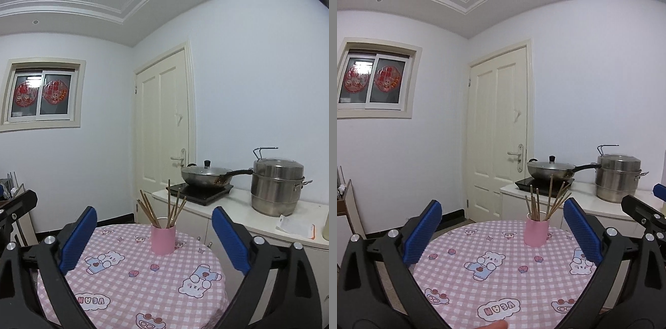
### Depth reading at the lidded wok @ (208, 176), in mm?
roughly 776 mm

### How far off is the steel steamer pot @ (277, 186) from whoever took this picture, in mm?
roughly 518 mm

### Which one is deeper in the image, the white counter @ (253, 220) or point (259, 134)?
point (259, 134)

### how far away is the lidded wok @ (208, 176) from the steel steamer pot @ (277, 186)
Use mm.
roughly 358 mm

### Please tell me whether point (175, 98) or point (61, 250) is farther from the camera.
point (175, 98)

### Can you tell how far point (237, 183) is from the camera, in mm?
roughly 1020 mm

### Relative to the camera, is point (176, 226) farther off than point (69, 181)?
nope

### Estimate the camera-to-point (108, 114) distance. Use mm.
roughly 1750 mm

